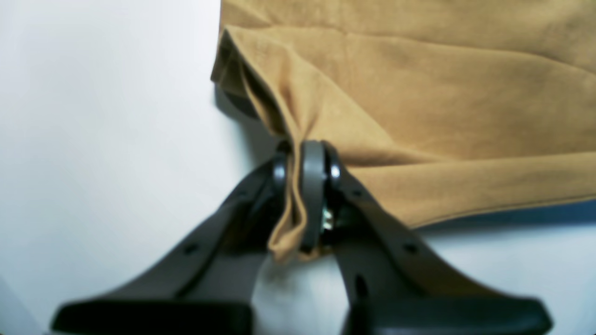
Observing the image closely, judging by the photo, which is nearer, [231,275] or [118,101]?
[231,275]

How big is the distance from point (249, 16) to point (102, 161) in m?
0.144

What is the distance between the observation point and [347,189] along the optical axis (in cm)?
9.4

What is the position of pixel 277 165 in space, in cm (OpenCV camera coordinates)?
(-1.0, -0.2, 10.3)

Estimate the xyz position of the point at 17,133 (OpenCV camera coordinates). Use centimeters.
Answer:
(-20.8, -2.7, 18.0)

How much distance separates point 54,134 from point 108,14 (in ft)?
0.307

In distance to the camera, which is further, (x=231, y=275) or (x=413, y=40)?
(x=413, y=40)

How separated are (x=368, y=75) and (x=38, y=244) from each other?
0.273 metres

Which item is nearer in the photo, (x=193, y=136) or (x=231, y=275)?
(x=231, y=275)

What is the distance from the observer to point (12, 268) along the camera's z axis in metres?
0.193

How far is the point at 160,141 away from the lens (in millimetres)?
177

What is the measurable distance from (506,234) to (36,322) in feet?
1.221

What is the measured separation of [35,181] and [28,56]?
0.090 meters

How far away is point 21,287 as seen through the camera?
19.4 cm

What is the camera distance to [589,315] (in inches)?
7.47

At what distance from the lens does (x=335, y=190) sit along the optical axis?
9.7 centimetres

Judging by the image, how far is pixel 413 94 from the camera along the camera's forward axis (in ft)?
0.539

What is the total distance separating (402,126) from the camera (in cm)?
16.5

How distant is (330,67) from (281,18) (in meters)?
0.044

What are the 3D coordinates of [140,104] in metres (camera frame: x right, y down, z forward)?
(-0.113, -0.045, 0.175)

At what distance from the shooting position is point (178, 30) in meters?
0.168
